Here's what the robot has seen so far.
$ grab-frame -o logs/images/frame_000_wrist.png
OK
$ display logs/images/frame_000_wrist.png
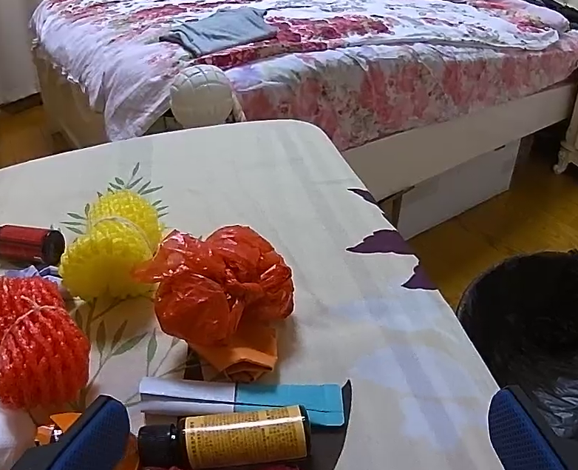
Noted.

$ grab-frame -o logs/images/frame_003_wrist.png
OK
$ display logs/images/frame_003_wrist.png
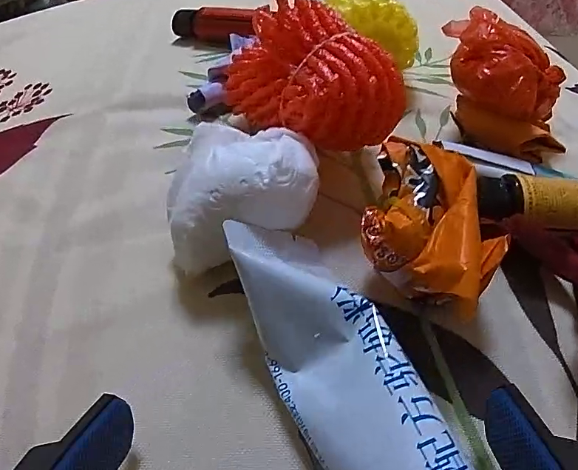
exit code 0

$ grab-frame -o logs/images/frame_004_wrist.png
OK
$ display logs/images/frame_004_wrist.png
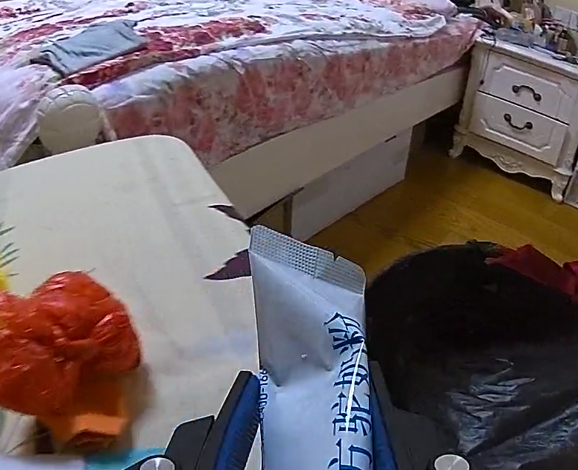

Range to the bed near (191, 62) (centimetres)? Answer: approx. 73.2 centimetres
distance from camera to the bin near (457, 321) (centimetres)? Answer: approx. 42.9 centimetres
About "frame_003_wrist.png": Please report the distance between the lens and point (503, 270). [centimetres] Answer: approx. 15.3 centimetres
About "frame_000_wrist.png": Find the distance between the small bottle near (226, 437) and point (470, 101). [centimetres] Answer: approx. 113.6 centimetres
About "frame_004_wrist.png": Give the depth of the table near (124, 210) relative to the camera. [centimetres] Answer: approx. 31.4 centimetres
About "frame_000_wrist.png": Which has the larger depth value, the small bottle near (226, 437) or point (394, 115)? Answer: point (394, 115)
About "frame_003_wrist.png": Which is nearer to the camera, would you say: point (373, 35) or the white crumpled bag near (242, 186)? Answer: the white crumpled bag near (242, 186)
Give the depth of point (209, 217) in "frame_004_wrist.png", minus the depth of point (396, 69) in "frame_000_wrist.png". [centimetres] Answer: -55.1 centimetres
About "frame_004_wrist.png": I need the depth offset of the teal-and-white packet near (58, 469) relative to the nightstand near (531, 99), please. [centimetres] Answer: approx. -140.4 centimetres
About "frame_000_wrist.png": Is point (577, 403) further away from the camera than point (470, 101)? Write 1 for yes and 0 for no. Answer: 0
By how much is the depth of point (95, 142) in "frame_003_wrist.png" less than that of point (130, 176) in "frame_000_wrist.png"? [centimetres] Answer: 17.2 centimetres
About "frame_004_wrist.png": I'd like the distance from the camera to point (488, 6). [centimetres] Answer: approx. 167.0 centimetres
